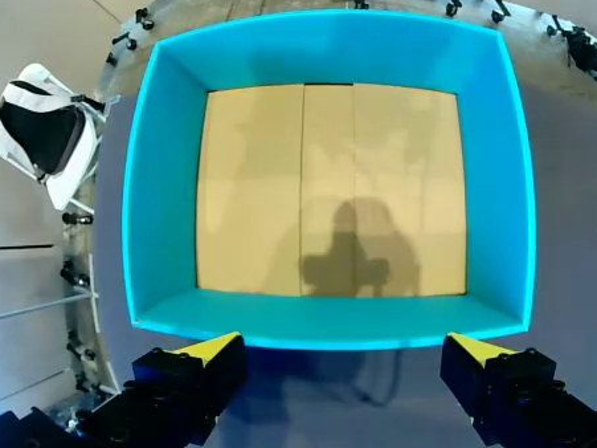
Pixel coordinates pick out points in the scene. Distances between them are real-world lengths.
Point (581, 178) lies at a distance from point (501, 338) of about 30.4 centimeters.
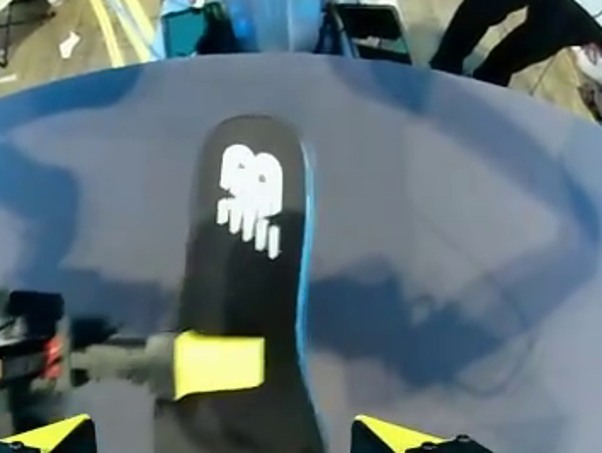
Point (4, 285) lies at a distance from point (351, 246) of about 51.7 centimeters.
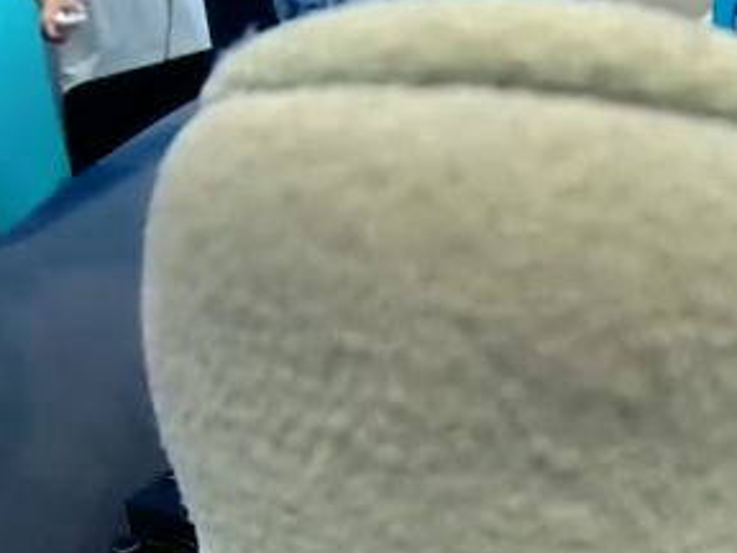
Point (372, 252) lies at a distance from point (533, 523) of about 2.6 centimeters.
